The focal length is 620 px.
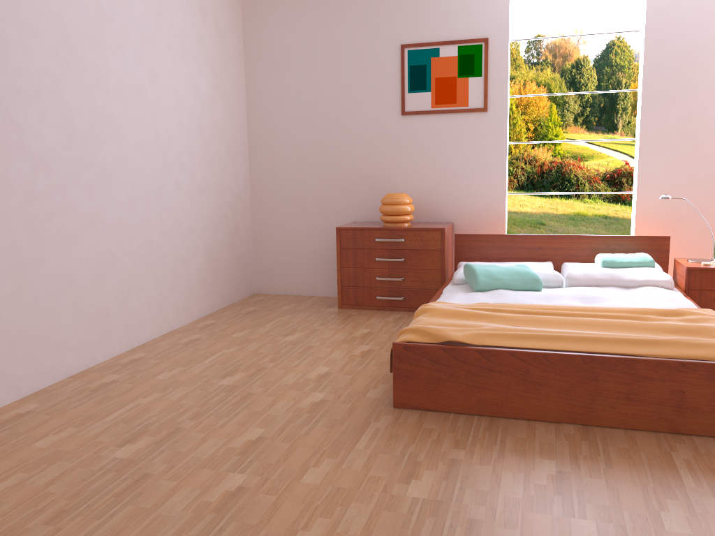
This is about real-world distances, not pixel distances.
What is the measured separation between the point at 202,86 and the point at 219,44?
17.6 inches

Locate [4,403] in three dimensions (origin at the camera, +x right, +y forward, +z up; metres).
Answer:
(-1.63, 2.85, -0.62)

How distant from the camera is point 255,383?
3.08 m

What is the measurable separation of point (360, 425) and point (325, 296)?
2640 millimetres

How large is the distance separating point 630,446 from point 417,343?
908 mm

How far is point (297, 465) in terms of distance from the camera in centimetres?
222

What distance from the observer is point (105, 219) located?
11.4 ft

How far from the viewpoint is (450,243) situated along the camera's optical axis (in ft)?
15.1

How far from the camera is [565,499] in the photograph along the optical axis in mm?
1960

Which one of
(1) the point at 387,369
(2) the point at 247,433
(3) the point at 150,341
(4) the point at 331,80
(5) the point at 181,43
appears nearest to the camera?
(2) the point at 247,433

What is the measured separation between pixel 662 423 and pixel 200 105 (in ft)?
11.5

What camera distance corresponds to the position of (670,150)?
4.25 m

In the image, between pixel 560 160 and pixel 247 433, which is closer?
pixel 247 433

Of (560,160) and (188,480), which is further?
(560,160)

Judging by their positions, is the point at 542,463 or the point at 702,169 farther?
the point at 702,169

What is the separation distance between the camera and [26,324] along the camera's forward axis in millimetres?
2961

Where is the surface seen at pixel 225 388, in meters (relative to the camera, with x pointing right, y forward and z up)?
(-0.64, 3.02, -0.59)

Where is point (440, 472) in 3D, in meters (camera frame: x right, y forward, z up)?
(0.29, 2.14, -0.71)

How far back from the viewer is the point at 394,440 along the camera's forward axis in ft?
7.91

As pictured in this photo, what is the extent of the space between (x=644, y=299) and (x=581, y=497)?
5.84ft

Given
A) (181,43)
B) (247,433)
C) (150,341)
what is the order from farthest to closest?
(181,43) → (150,341) → (247,433)

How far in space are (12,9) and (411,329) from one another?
2338mm

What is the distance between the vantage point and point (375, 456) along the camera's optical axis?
227 centimetres
